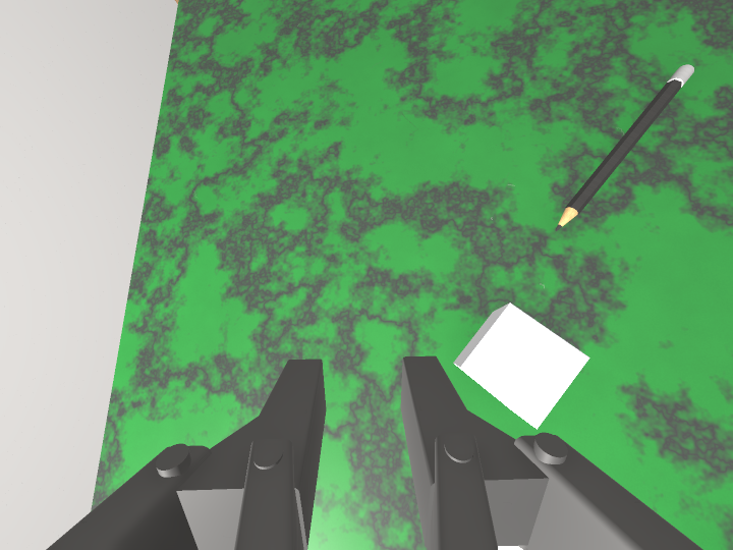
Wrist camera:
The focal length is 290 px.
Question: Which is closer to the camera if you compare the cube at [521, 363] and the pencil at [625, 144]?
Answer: the cube

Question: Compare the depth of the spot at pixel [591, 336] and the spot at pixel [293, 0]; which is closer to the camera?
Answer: the spot at pixel [591, 336]

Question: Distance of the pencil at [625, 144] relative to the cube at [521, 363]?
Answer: 157 mm

